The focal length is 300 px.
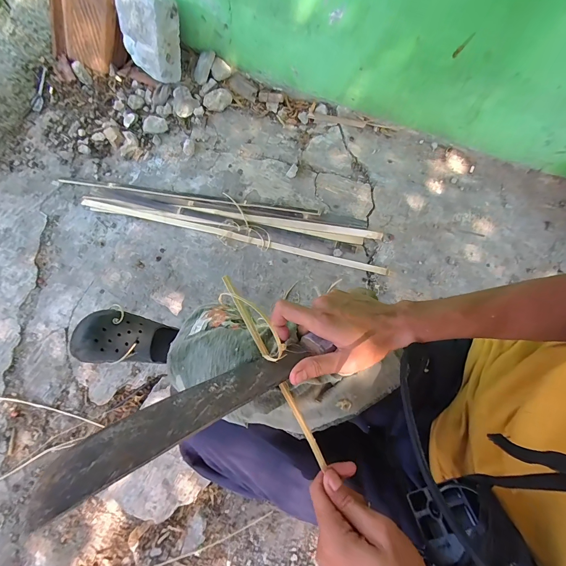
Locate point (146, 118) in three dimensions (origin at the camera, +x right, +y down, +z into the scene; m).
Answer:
(-0.492, -0.594, 1.094)

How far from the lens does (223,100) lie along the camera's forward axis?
1.12 metres

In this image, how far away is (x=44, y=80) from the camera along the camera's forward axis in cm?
115.8

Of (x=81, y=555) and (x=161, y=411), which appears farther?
(x=81, y=555)

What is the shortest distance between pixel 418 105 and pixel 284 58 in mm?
488

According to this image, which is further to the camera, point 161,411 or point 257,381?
point 257,381

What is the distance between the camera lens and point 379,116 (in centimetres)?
107.5

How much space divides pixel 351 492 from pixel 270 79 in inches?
52.53

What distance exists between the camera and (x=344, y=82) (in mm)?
1048

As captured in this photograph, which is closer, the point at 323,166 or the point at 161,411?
the point at 161,411

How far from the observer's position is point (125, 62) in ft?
3.95

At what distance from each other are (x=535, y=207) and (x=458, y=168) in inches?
10.52

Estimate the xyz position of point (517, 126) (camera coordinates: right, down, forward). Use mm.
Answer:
(699, -466, 903)

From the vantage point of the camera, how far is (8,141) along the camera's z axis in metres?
1.11

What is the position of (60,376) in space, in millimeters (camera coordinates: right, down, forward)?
(-609, 257, 829)

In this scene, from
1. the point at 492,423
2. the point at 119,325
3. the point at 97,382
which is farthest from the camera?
the point at 97,382

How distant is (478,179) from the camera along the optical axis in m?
1.01

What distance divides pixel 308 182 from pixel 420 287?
49.5 cm

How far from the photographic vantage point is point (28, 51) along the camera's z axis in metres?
1.16

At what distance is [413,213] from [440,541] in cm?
88.0

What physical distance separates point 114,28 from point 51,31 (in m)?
0.29

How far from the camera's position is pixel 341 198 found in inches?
39.62

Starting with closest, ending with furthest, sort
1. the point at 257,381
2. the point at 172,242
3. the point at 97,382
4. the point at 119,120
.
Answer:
the point at 257,381 < the point at 97,382 < the point at 172,242 < the point at 119,120
